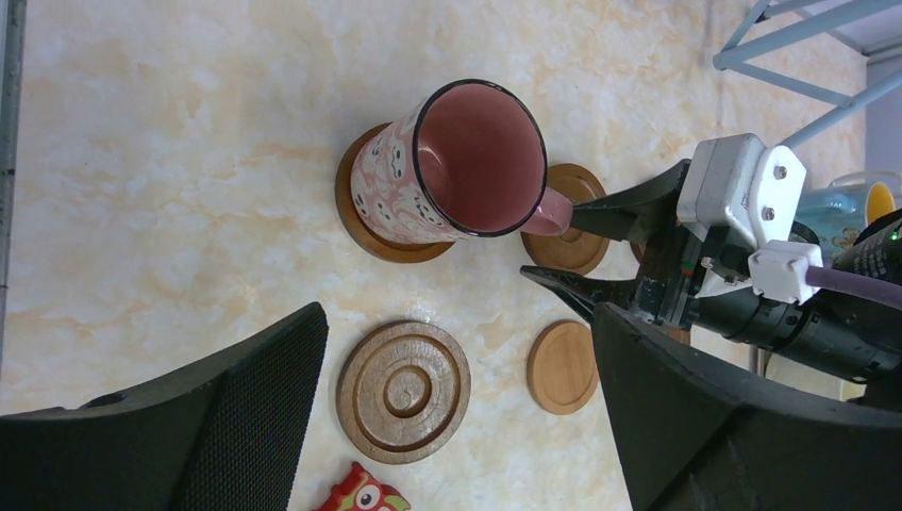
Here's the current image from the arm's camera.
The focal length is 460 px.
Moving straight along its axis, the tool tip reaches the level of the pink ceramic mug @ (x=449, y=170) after 20.0 centimetres.
